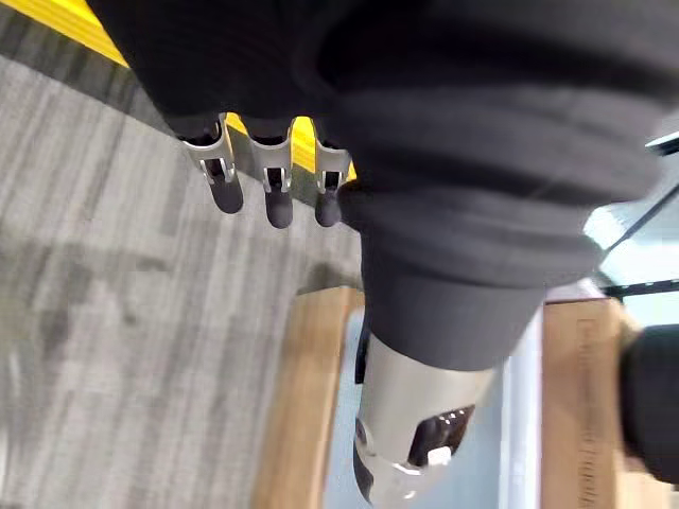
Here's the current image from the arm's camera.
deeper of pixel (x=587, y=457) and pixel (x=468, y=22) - pixel (x=587, y=457)
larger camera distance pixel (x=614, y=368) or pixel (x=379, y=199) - pixel (x=614, y=368)
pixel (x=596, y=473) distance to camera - 26.4 cm
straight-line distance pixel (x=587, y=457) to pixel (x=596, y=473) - 1.2 cm
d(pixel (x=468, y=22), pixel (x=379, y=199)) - 2.5 cm
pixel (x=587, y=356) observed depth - 29.1 cm
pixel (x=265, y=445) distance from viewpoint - 63.0 cm
